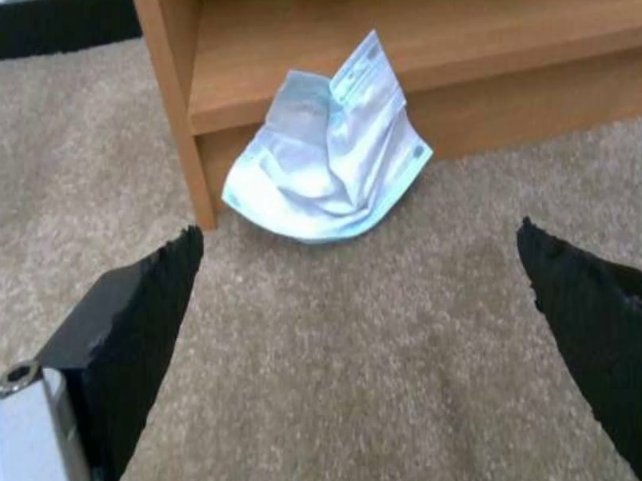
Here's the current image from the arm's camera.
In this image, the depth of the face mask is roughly 26.6 centimeters.
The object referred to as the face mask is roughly 13.4 centimeters long.
